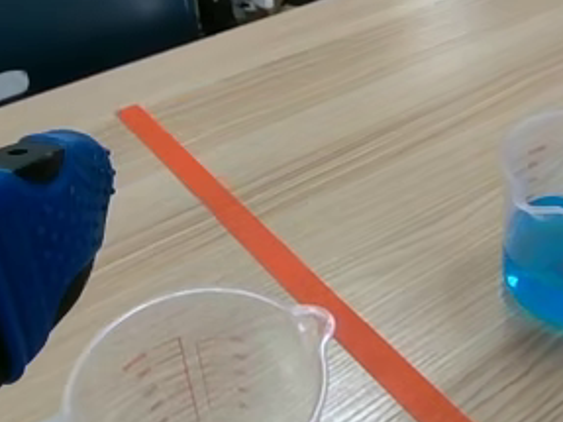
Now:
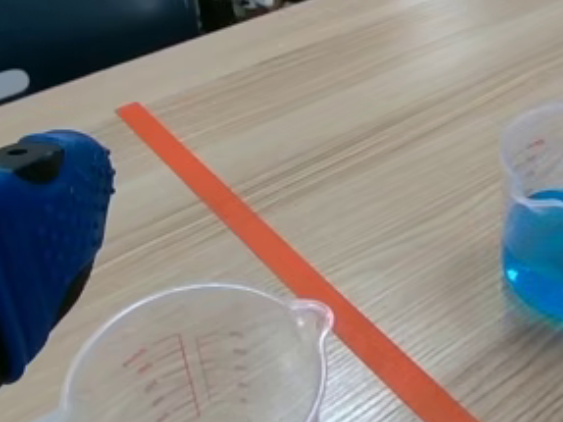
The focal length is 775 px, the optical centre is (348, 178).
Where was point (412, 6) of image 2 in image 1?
[414, 11]
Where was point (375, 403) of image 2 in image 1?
[375, 409]
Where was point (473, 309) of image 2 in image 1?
[473, 315]
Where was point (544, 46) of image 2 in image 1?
[545, 51]
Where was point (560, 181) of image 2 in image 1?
[560, 187]
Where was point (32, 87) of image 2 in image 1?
[32, 88]
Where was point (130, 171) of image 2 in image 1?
[132, 174]
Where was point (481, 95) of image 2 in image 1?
[482, 100]
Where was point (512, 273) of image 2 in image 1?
[513, 279]
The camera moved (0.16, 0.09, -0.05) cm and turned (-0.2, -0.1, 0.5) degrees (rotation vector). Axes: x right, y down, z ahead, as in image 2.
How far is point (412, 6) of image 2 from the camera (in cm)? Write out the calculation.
In image 1: (414, 11)
Lens distortion: small
With the camera's turn undone = (414, 11) rotated by (0.2, 0.1, -0.5) degrees = (414, 8)
Shift in x = 414 - 412 = 2 px, too small to triangulate
Estimated depth ≈ 71.1 cm
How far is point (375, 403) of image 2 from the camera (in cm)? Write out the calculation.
In image 1: (375, 409)
Lens distortion: small
With the camera's turn undone = (375, 409) rotated by (0.2, 0.1, -0.5) degrees = (378, 406)
Shift in x = 378 - 375 = 3 px, too small to triangulate
Estimated depth ≈ 36.4 cm
